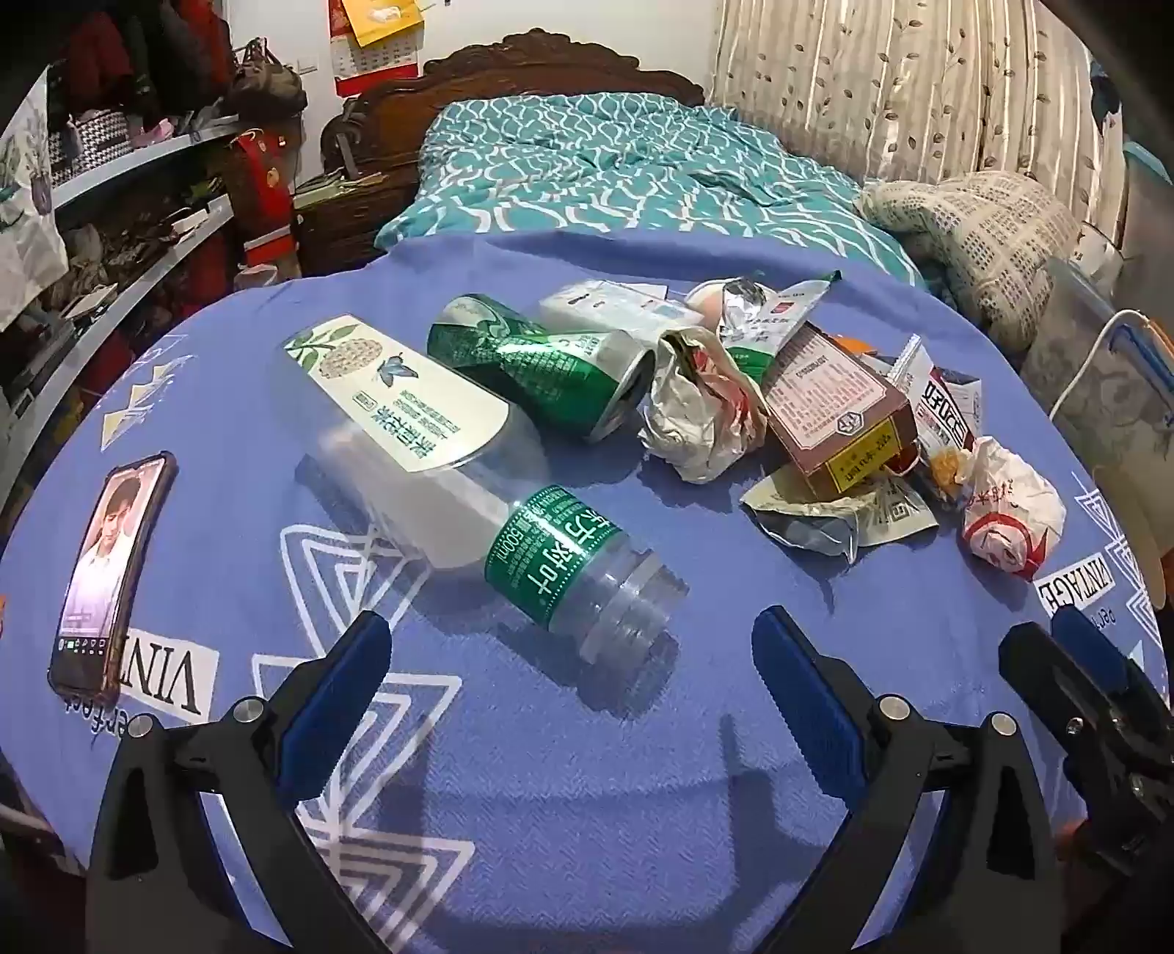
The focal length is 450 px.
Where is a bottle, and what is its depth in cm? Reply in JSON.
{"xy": [442, 461], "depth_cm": 13.1}
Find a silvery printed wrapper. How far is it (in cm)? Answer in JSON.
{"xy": [882, 508], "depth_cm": 19.1}
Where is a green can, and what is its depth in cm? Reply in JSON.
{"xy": [580, 382], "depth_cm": 18.3}
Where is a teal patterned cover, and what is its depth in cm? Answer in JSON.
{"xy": [596, 160], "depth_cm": 101.1}
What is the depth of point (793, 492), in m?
0.194
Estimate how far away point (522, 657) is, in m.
0.155
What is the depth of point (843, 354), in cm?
18.9
